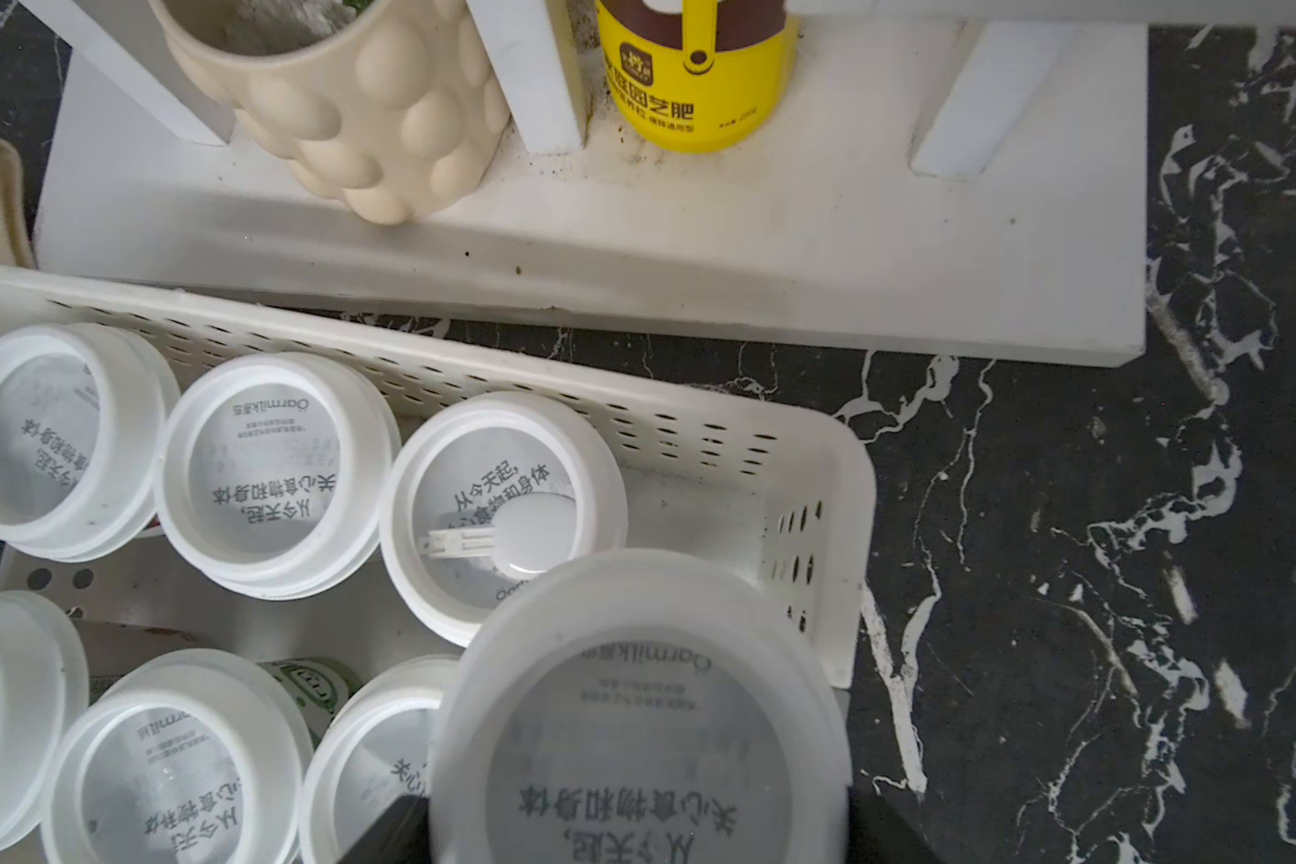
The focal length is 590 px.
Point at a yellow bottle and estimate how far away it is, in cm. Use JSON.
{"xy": [697, 26], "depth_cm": 17.7}
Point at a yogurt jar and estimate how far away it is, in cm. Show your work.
Position in the image: (615, 851)
Edges: (432, 778), (850, 778)
Size in pixels = 850 - 432 = 418 px
True size ~ 5.9 cm
Distance from the camera = focal length * true size / size in pixels = 590 * 5.9 / 418 = 8.3 cm
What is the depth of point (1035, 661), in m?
0.22
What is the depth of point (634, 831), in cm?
8.0
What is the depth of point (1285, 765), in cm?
21.1
